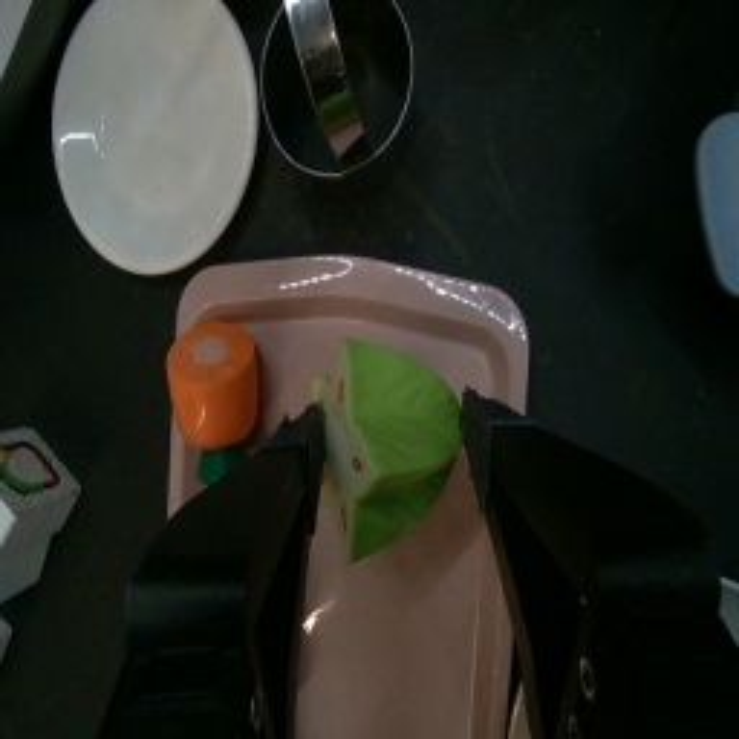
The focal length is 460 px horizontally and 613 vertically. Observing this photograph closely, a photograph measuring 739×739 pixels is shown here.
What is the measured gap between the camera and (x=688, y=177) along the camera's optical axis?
18.5 centimetres

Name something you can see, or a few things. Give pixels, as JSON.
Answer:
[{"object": "metal cup", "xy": [344, 73]}, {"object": "white plate", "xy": [163, 131]}, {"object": "pink tray", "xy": [463, 650]}]

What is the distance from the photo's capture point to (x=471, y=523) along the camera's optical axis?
201 millimetres

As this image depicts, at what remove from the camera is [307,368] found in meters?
0.215

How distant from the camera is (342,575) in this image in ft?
0.704

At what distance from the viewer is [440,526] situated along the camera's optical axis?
204 mm

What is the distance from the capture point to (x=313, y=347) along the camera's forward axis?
21.4cm

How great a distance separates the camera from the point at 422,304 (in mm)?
193

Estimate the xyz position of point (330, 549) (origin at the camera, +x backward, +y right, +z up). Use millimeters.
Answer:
(-216, -20, -65)

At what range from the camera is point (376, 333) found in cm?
20.8
